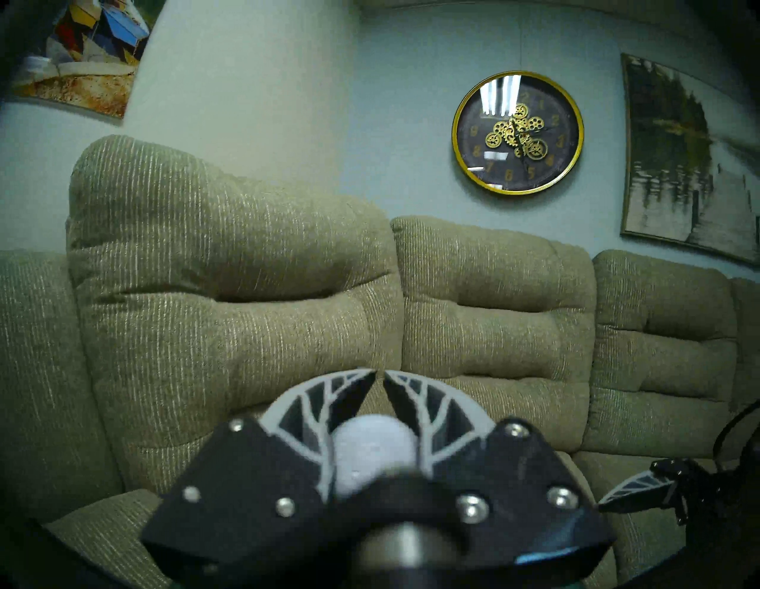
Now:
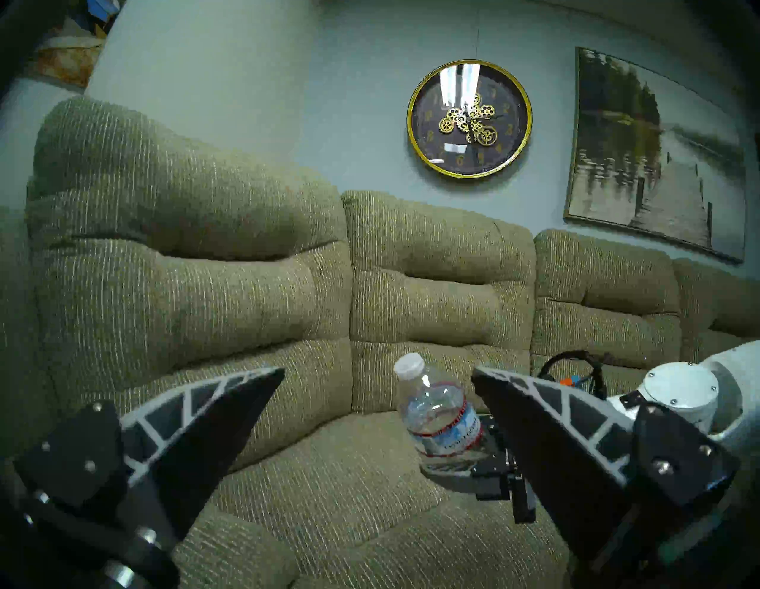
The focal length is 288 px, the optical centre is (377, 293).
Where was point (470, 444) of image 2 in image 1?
hidden
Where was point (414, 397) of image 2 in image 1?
moved
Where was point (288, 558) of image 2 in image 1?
out of view
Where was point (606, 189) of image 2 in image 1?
[662, 203]
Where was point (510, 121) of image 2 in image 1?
[560, 133]
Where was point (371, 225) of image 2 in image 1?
[422, 254]
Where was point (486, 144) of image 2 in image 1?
[536, 158]
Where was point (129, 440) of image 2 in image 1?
on the gripper
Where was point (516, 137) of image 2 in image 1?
[567, 150]
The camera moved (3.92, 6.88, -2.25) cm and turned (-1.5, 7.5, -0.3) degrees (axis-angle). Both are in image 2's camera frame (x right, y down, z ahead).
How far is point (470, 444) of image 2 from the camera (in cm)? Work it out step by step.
Same point in image 1: hidden, so can't triangulate
Depth by eye: about 25.4 cm
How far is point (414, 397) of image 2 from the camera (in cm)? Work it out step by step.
Same point in image 1: it moved, so can't triangulate
Depth by eye: about 25.3 cm
